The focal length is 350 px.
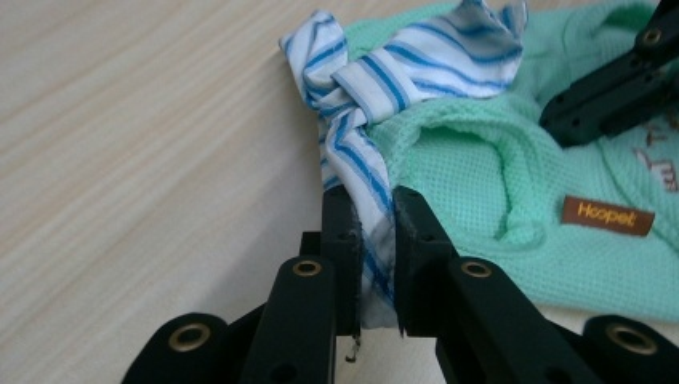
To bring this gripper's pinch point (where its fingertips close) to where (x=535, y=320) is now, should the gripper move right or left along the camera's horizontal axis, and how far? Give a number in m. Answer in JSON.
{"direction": "right", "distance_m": 0.022}

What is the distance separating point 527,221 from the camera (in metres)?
0.13

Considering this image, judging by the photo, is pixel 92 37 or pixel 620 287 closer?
pixel 620 287

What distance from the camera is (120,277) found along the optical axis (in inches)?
5.07

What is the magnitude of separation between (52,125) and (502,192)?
0.19 m

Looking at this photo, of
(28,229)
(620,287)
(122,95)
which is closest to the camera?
(620,287)

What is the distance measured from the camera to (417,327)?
7.9 centimetres

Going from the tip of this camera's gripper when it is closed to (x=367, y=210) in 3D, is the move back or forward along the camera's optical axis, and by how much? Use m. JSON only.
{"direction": "back", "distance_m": 0.018}

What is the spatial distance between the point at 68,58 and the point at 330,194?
16.0 centimetres

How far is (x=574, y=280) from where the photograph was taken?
0.360ft

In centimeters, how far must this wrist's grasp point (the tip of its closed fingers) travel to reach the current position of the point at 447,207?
3.3

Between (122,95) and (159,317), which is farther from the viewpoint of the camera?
(122,95)

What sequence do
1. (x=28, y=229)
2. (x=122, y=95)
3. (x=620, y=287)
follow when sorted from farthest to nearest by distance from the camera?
(x=122, y=95)
(x=28, y=229)
(x=620, y=287)

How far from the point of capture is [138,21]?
0.18m

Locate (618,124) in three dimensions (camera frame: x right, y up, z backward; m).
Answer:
(0.116, 0.028, -0.143)

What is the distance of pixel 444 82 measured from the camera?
13.7 cm

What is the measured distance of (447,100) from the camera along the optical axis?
0.12 meters

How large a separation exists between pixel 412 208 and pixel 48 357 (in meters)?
0.13

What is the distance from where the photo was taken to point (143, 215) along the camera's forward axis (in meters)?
0.14

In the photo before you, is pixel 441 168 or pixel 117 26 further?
pixel 117 26

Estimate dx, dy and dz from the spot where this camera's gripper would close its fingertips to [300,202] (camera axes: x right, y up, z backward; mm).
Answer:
(-26, 3, -33)

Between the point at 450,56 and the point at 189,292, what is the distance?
0.447ft

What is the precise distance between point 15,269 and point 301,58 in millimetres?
135

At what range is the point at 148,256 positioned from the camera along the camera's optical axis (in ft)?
0.43

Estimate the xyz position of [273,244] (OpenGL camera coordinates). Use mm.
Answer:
(-26, -21, -138)

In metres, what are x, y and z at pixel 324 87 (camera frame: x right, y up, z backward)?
(-0.006, 0.041, -0.137)

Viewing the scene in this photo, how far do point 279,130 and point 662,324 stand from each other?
0.16m
